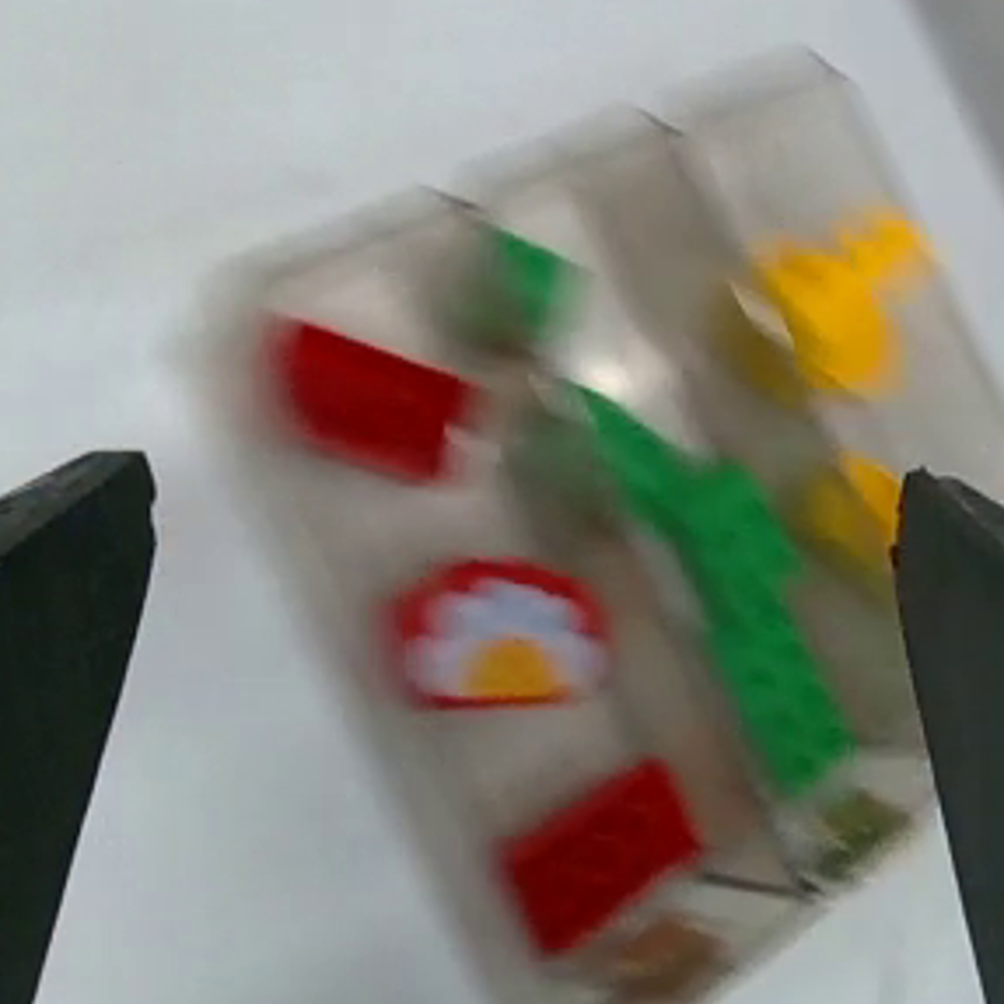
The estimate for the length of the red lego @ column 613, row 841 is 58 mm.
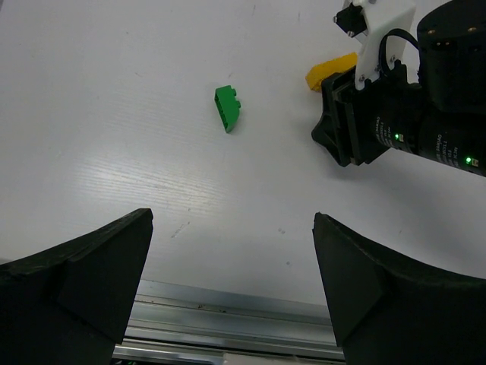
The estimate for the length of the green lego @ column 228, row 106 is 47 mm.
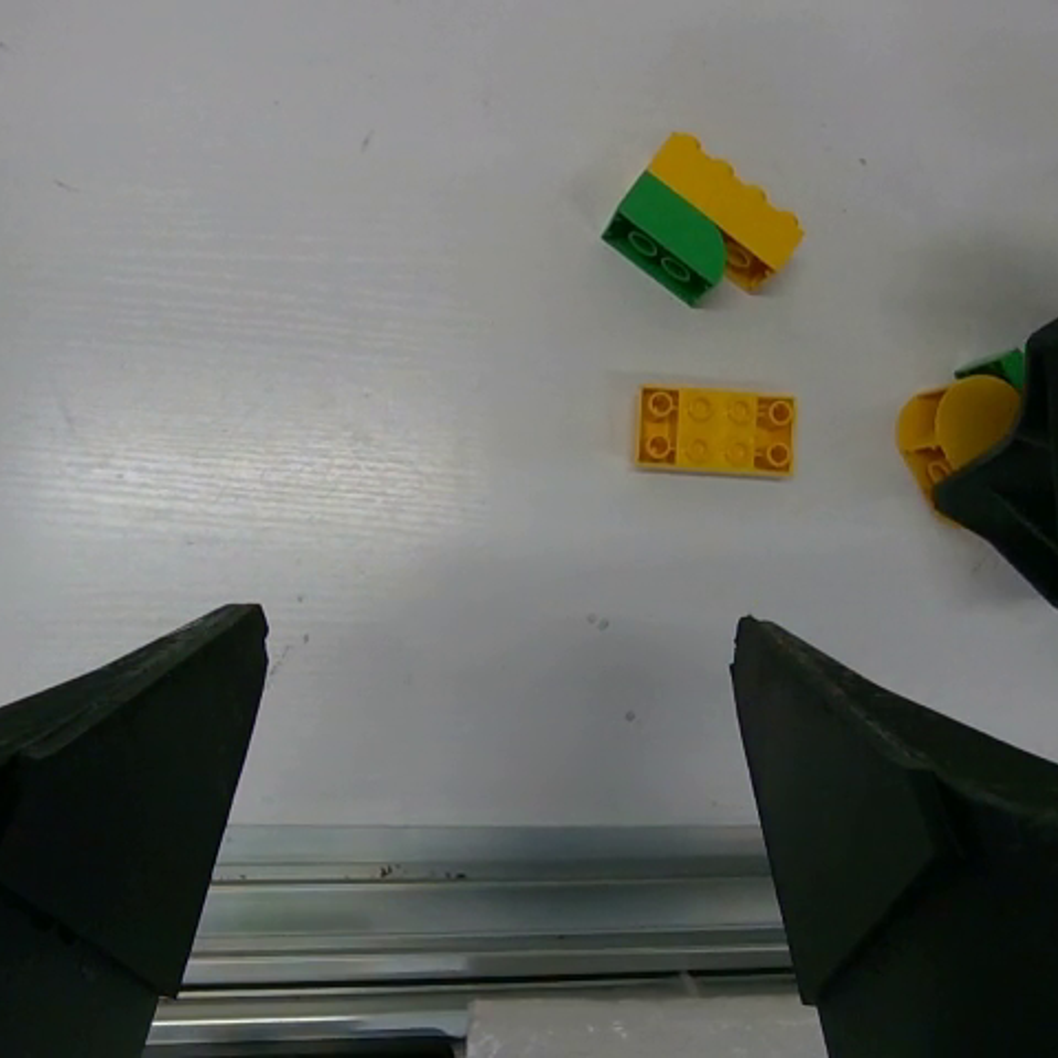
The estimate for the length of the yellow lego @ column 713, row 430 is 62 mm.
